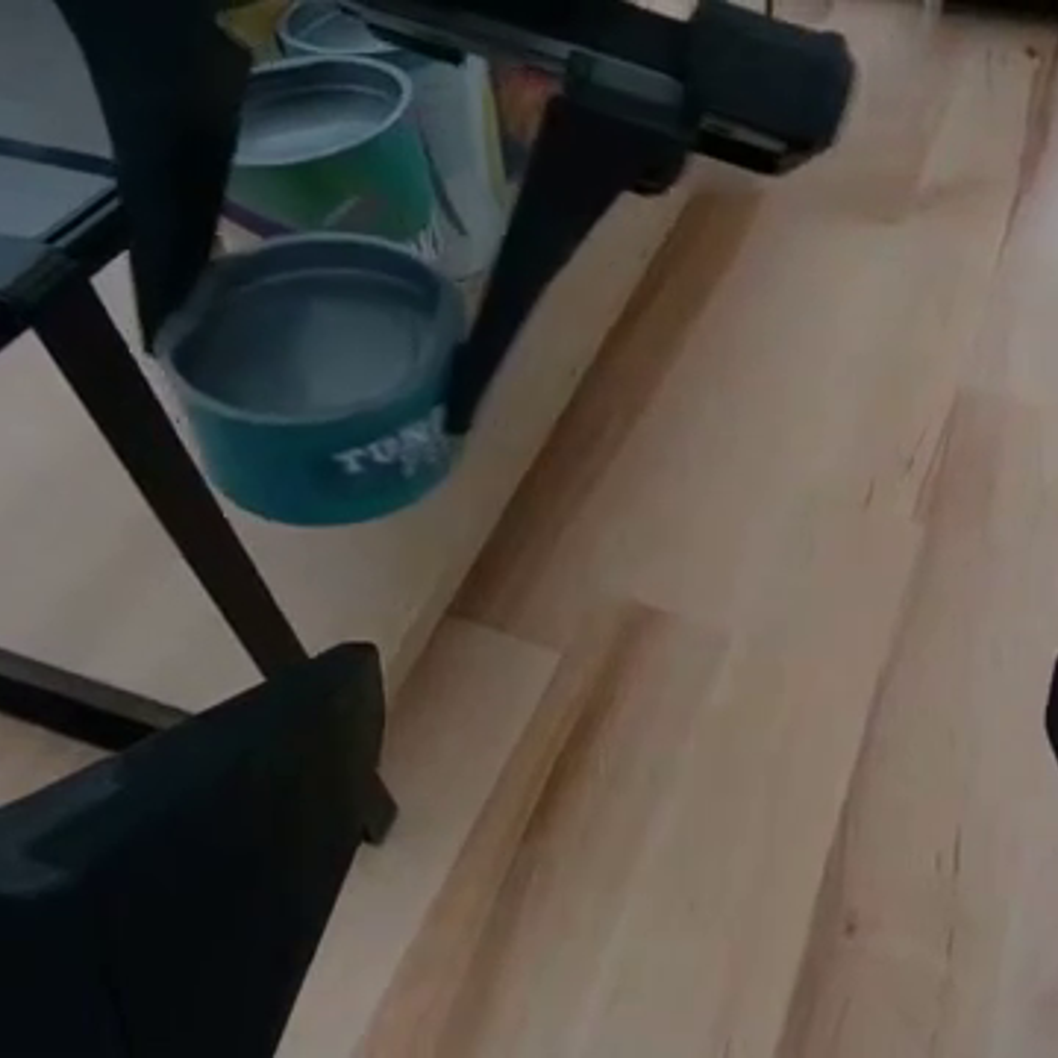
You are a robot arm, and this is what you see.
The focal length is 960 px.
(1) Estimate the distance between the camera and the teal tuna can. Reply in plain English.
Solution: Approximately 20.0 centimeters.
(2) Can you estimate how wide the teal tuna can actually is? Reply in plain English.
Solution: roughly 5.5 centimeters
